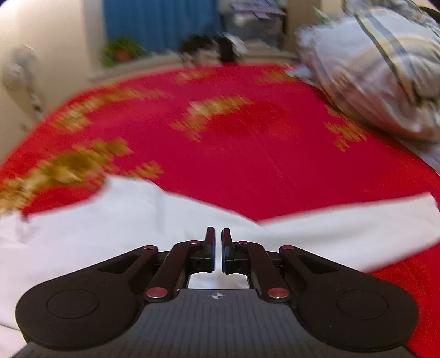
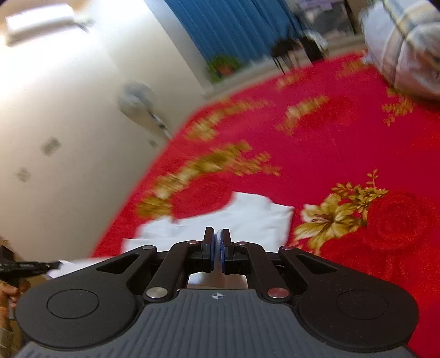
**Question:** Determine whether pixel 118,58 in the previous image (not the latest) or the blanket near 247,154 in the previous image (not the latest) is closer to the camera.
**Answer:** The blanket near 247,154 in the previous image (not the latest)

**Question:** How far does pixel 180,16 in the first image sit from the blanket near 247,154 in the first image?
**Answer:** 87.5 in

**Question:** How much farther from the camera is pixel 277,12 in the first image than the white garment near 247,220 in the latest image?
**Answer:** 35.5 in

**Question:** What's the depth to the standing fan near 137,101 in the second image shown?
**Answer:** 75.3 in

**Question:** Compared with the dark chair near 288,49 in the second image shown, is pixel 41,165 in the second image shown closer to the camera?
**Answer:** Yes

